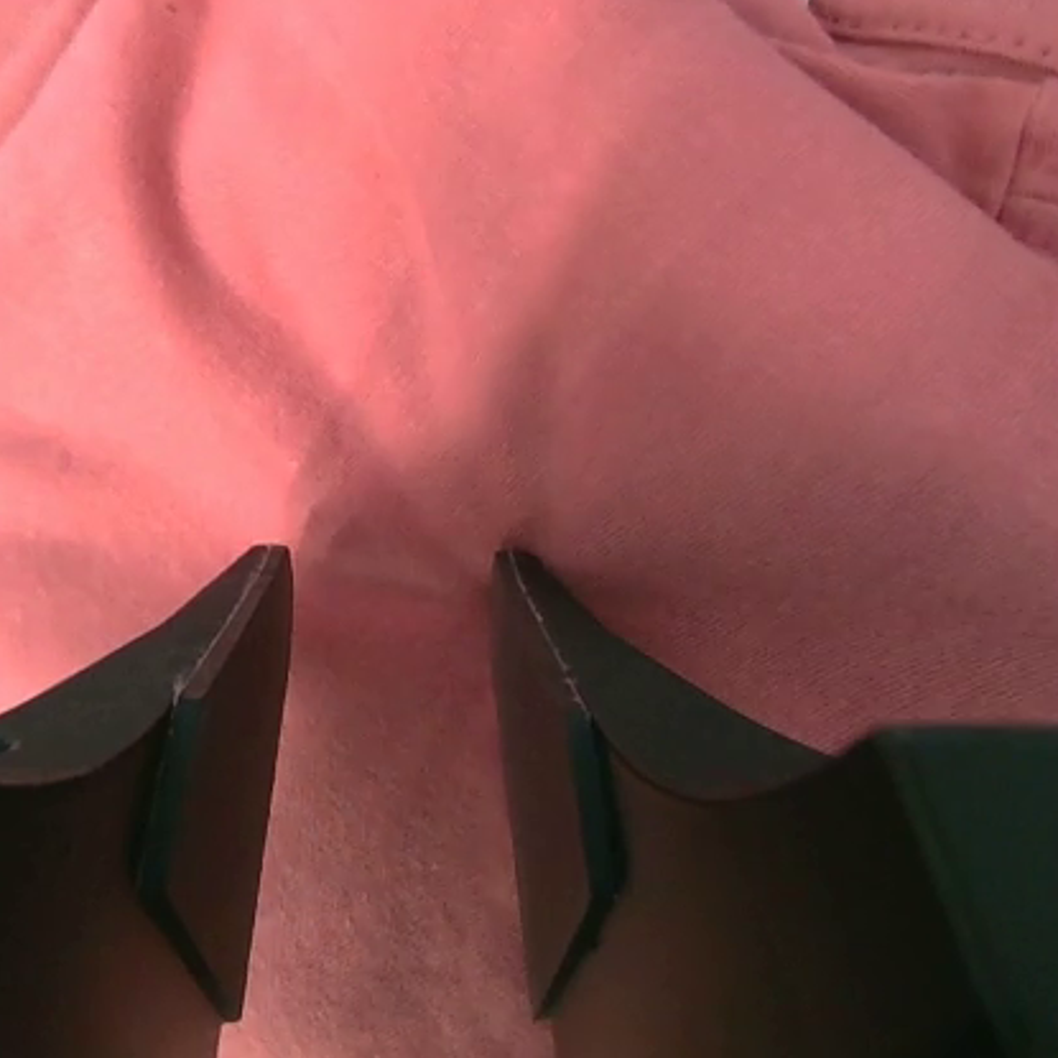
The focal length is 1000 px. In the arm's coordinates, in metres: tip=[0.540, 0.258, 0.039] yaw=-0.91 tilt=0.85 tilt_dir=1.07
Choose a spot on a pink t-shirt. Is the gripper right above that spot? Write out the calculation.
Pink t-shirt: pixel (427, 225)
Where the gripper would land: (385, 573)
Error right in the picture ≈ 0.010 m
Error up in the picture ≈ 0.050 m
Picture right, in the arm's axes = (cos(yaw), sin(yaw)) = (cos(-0.91), sin(-0.91)) = (0.614, -0.790)
Picture up, in the arm's axes = (-sin(yaw), cos(yaw)) = (0.790, 0.614)
Move = error right × picture right + error up × picture up = 0.010 × (0.614, -0.790) + 0.050 × (0.790, 0.614) = (0.046, 0.023) m
New position = tip + move = (0.540, 0.258) + (0.046, 0.023) = (0.586, 0.281) m
Distance to move = √(0.046² + 0.023²) = 0.051 m
Lined up (within 0.02 m)? 0.051 ≥ 0.02, so no
